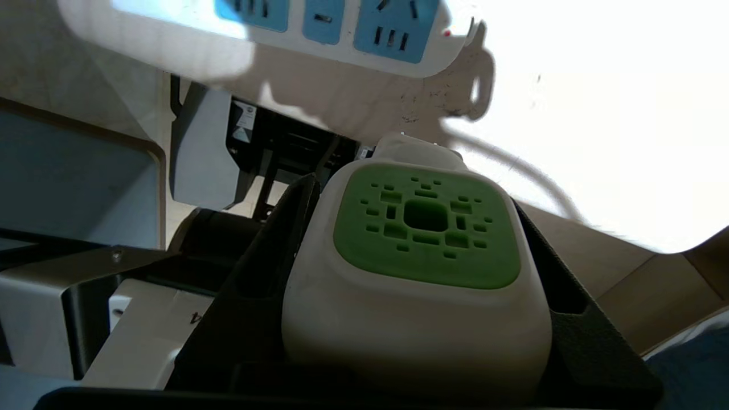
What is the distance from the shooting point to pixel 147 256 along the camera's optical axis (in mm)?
361

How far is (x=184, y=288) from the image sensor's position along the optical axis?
0.346 m

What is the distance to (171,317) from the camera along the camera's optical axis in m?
0.321

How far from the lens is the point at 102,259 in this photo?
1.105 ft

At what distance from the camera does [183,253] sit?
1.264ft

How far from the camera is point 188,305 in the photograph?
0.336m

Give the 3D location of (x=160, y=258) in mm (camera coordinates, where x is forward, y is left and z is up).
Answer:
(366, 206, -50)

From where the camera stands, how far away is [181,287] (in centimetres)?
34.6

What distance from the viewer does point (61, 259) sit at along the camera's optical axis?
311 mm

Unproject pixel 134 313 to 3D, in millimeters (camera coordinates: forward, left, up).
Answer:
(313, 199, -90)

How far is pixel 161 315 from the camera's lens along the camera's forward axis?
0.319 meters
